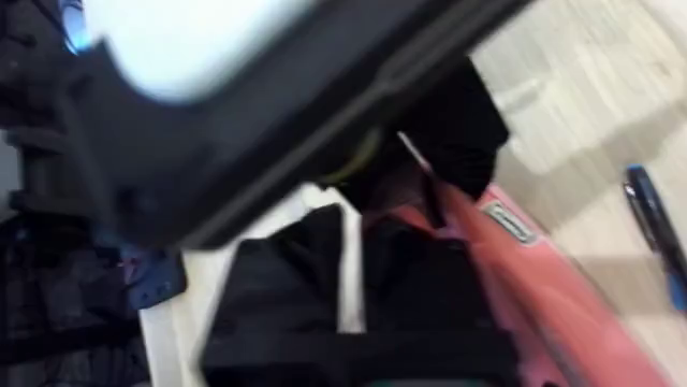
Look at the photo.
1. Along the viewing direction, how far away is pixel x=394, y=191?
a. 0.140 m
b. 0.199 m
b. 0.199 m
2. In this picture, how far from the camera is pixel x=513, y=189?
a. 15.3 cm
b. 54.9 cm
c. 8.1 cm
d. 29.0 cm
d. 29.0 cm
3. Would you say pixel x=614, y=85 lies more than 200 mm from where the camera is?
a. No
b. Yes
b. Yes
